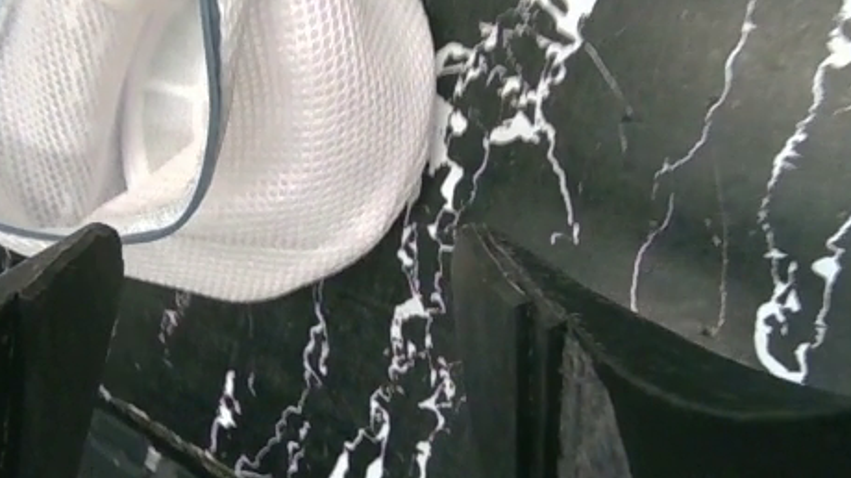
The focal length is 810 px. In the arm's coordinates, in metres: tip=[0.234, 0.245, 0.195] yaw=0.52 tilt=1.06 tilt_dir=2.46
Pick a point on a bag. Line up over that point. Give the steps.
Bag: at (182, 99)
Spot straight below the gripper: (552, 221)
Error right in the image: about -0.146 m
Error up in the image: about 0.053 m
Image right, in the arm's axes = (cos(yaw), sin(yaw)) = (cos(0.52), sin(0.52)) = (0.868, 0.497)
Image up, in the arm's axes = (-sin(yaw), cos(yaw)) = (-0.497, 0.868)
Move = error right * image right + error up * image up = -0.146 * (0.868, 0.497) + 0.053 * (-0.497, 0.868) = (-0.153, -0.027) m
Target = tip + move = (0.234, 0.245) + (-0.153, -0.027) = (0.081, 0.218) m
Length of the move = sqrt((-0.153)^2 + (-0.027)^2) = 0.155 m
Lined up to begin with (within 0.02 m)? 0.155 >= 0.02, so no
